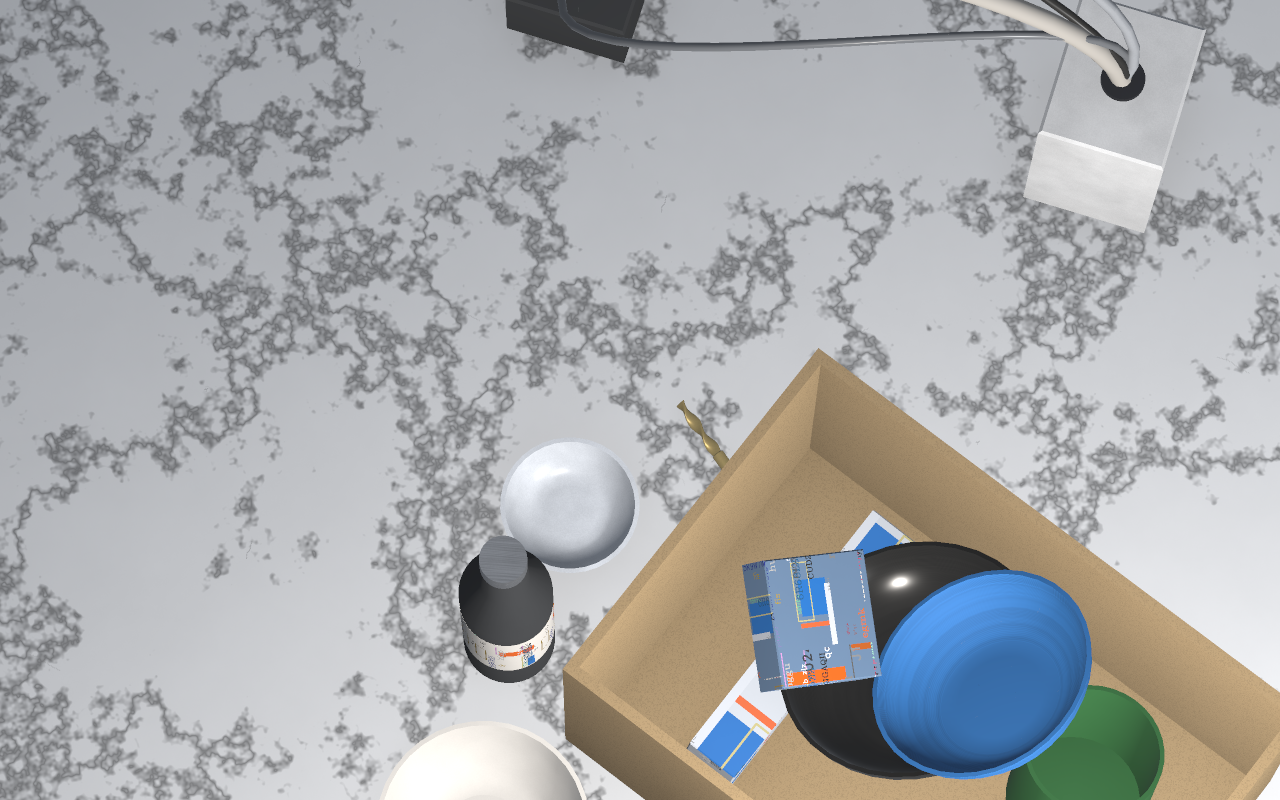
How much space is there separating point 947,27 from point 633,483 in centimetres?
38.6

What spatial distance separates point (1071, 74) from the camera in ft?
12.704

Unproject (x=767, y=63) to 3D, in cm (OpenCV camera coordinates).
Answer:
(8.6, -22.6, 402.9)

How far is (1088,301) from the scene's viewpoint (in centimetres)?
398.8

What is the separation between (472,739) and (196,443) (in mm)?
277

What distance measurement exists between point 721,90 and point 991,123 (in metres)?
0.182

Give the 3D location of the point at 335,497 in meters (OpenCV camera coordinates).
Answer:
(-0.201, 0.064, 3.953)

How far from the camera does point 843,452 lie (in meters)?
3.906

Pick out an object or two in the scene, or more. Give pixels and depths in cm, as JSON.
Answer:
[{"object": "bottle", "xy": [507, 611], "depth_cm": 376.2}, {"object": "bowl", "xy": [570, 504], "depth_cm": 394.8}]

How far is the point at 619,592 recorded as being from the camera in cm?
393.7

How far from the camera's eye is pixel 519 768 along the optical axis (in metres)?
3.892

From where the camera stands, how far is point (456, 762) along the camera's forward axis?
3.892 m

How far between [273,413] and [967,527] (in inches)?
18.64

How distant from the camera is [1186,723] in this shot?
3.896 meters

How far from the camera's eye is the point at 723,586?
12.912 feet
